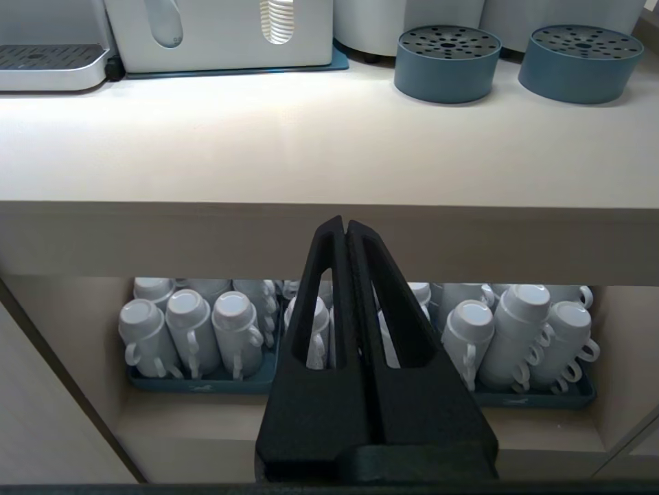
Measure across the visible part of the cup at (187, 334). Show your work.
Actual size ≈ 6.6 cm
Endpoints: (172, 339), (211, 327)
Size in the image = √((211 − 172)² + (339 − 327)²) = 41 px
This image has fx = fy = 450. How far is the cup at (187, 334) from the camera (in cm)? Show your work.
Distance from the camera = focal length × actual size / size in the image = 450 × 6.6 / 41 = 72.4 cm
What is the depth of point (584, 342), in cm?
70.2
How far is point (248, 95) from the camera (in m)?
0.548
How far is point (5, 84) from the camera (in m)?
0.561
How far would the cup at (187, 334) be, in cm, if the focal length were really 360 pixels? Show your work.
Distance from the camera = focal length × actual size / size in the image = 360 × 6.6 / 41 = 58.0 cm
